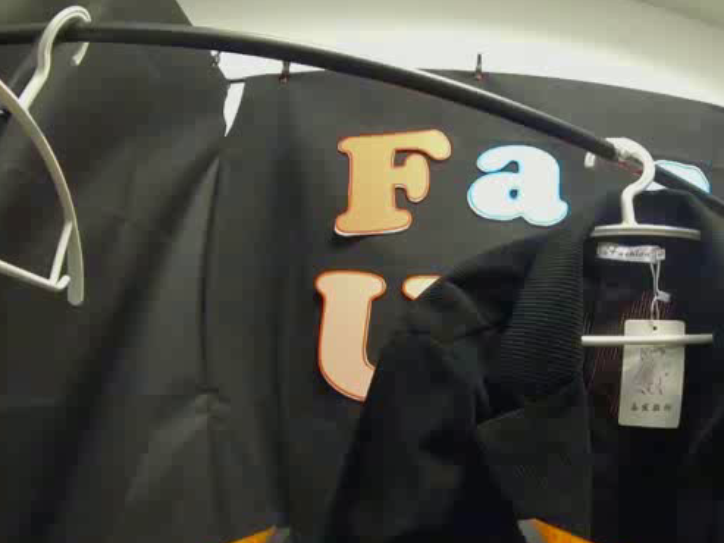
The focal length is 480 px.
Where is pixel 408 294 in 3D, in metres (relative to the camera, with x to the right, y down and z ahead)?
(0.099, 0.054, 0.989)

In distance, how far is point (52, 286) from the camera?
315mm

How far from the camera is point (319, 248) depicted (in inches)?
43.27

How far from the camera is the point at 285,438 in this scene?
1.006 m

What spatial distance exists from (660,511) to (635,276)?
206 mm

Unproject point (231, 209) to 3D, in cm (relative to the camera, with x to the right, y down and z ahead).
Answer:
(-33.5, -18.6, 116.6)

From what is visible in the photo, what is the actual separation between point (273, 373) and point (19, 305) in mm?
622

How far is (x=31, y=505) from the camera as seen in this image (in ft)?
1.760

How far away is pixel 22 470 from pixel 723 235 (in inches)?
37.15

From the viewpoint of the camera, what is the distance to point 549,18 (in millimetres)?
1732

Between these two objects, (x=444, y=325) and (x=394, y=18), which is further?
(x=394, y=18)

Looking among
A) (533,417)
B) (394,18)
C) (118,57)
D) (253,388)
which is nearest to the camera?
(533,417)

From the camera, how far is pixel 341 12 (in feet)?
5.798

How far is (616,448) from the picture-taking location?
287 millimetres

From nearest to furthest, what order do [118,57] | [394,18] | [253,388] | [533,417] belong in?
1. [533,417]
2. [118,57]
3. [253,388]
4. [394,18]

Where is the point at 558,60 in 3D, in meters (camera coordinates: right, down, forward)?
(0.784, -1.026, 1.660)

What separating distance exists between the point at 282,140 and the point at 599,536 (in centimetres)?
122.5

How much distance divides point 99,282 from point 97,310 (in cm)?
6.0

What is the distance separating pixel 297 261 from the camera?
1112mm

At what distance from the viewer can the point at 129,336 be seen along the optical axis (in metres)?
0.878

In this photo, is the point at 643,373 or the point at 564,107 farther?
the point at 564,107

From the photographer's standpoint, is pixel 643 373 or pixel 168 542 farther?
pixel 168 542

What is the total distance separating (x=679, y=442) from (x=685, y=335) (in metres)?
0.089
